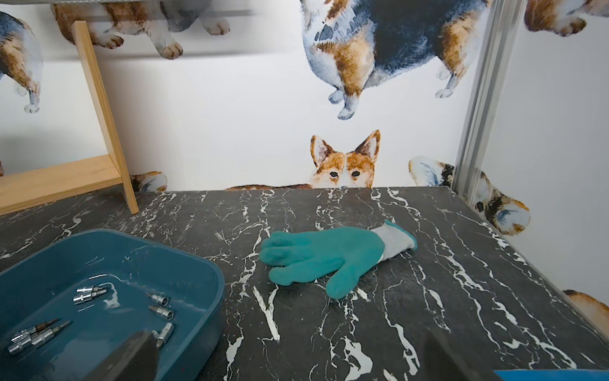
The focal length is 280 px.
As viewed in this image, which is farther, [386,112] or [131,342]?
[386,112]

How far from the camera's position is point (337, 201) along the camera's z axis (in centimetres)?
55.7

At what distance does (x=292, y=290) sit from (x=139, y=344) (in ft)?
0.994

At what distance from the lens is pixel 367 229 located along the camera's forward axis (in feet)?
1.480

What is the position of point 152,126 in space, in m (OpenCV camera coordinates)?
(-0.327, -0.127, 0.587)

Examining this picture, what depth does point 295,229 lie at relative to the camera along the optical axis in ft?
1.576

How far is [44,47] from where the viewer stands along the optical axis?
0.523 metres

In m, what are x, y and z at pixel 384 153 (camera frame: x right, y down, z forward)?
(0.173, -0.076, 0.622)

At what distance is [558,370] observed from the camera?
28.2 cm

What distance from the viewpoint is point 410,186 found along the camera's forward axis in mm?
643

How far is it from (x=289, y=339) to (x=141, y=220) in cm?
36.1

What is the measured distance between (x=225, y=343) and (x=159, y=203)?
35.1 cm

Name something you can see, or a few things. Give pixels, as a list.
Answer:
- storage box (200, 320)

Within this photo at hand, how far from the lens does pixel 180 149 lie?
60.8 cm

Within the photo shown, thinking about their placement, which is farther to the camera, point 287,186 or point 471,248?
point 287,186

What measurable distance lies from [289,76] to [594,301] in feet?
1.812

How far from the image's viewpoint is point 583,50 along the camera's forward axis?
38.2cm

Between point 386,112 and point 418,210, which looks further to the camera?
point 386,112
